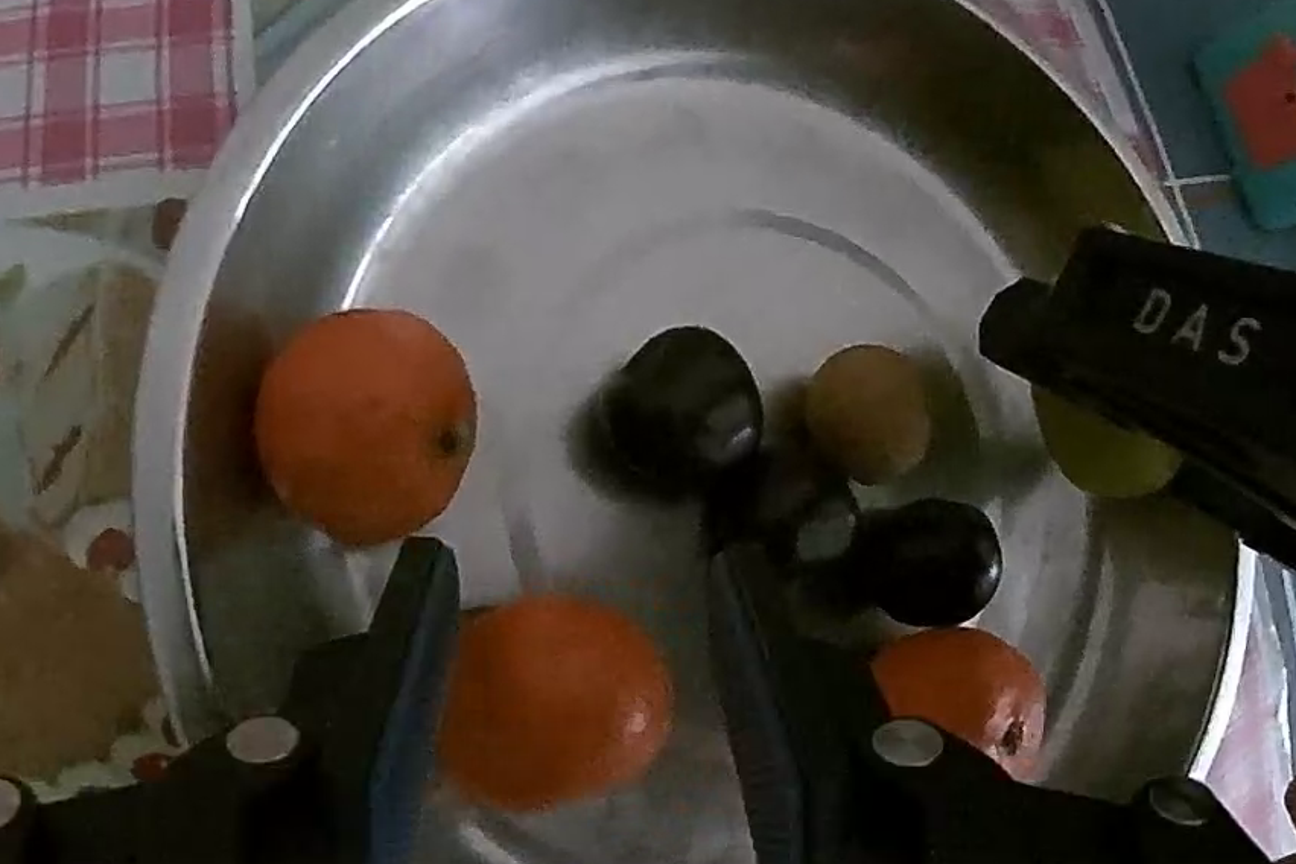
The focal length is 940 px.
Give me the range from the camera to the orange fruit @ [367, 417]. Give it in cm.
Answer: 13.0cm, roughly.
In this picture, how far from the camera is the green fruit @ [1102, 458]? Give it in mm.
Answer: I'd say 163mm.
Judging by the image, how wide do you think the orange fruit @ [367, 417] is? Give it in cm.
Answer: Something like 3.3cm.
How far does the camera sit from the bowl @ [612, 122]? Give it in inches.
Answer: 7.4in, roughly.
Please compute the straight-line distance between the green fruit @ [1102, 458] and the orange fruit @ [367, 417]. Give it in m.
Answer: 0.139m
